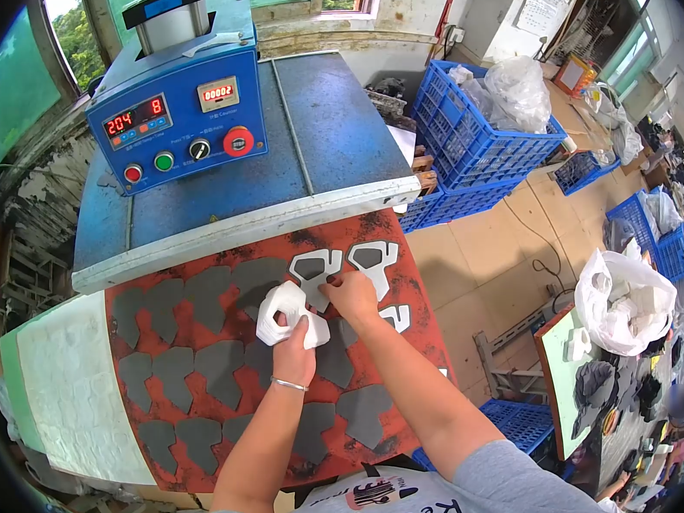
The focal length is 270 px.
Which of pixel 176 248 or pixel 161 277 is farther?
pixel 161 277

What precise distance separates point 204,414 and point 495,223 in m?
1.789

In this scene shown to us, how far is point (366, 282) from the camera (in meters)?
0.433

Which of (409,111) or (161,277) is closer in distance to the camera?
(161,277)

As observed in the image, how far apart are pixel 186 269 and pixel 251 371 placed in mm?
241

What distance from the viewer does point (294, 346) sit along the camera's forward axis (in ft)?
1.233

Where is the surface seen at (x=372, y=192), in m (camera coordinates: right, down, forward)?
(0.050, -0.105, 0.429)

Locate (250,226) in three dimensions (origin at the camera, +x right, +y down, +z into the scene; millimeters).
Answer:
(-140, -45, 388)

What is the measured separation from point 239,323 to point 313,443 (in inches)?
10.36

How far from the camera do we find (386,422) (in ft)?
1.386

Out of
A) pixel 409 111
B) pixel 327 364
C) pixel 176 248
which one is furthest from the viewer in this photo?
pixel 409 111

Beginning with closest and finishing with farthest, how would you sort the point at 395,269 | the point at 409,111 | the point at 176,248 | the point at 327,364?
the point at 176,248
the point at 327,364
the point at 395,269
the point at 409,111

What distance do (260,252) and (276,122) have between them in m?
0.263

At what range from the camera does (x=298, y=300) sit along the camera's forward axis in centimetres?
44.8

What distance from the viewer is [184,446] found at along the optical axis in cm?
34.8

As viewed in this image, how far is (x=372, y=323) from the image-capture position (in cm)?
37.0

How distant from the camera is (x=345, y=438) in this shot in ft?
1.324

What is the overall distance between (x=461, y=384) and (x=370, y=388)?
1.104 metres

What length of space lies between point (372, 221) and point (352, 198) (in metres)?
0.145

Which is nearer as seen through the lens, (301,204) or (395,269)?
(301,204)

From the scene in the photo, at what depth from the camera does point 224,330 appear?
44.9 centimetres

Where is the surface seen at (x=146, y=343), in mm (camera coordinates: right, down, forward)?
(-399, 180, 410)

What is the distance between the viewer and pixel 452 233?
4.958 feet
